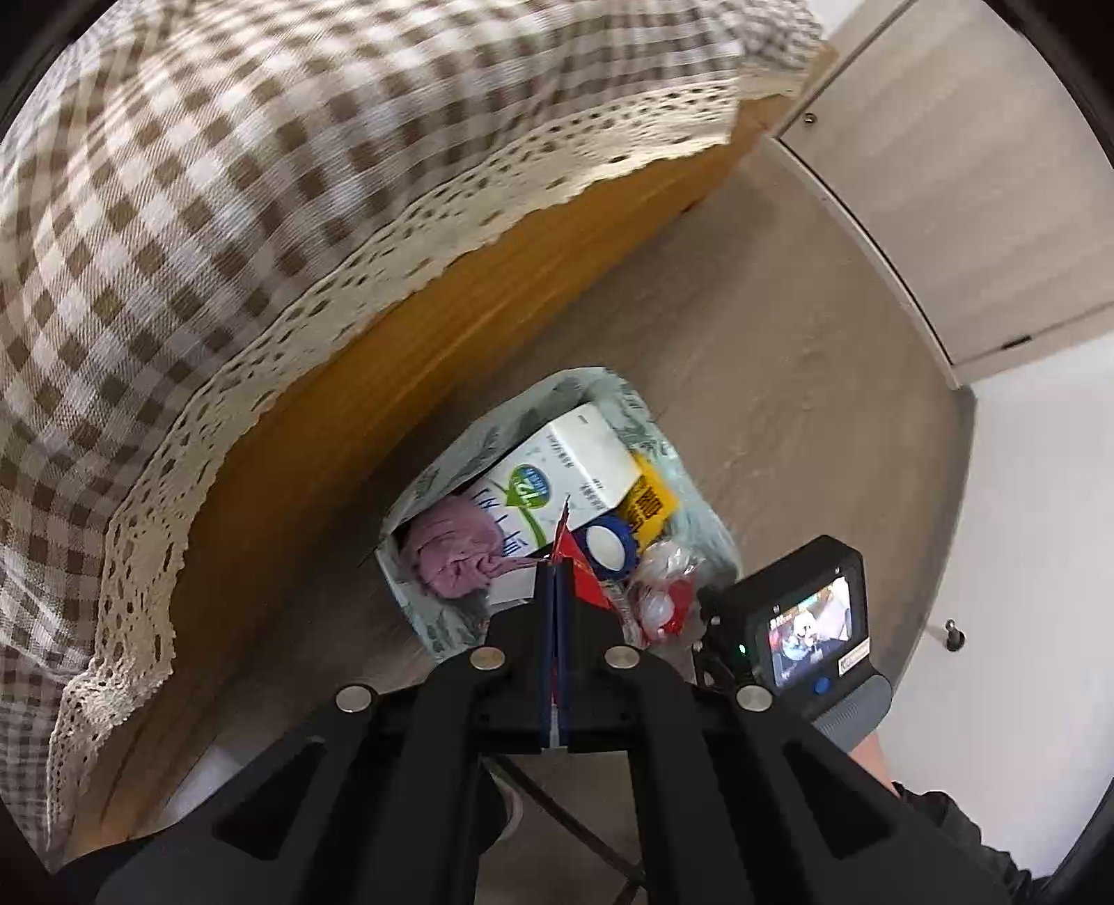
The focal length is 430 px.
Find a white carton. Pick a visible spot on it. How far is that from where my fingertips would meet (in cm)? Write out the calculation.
Where the fingertips would meet: pixel (551, 579), depth ≈ 13.1 cm
White carton: pixel (578, 460), depth ≈ 34.2 cm
Ahead = object depth − fingertip depth = 34.2 − 13.1 = 21.1 cm
Right of the fingertips ≈ 2.1 cm
Down from the fingertips ≈ -4.0 cm
Straight-line distance = √(ahead² + right² + down²) = √(21.1² + 2.1² + (-4.0)²) = 21.6 cm
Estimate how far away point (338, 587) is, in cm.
49.7
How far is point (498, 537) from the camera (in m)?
0.362
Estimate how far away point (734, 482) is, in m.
0.658
